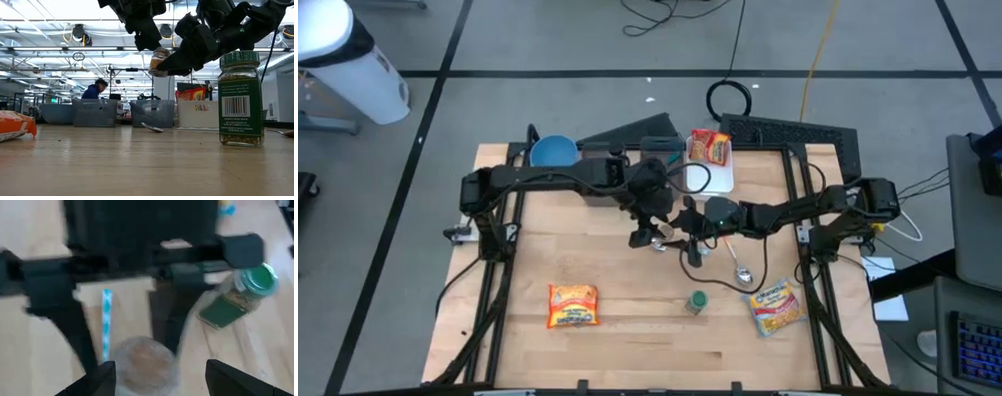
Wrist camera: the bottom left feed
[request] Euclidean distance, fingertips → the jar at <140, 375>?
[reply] 1.0 centimeters
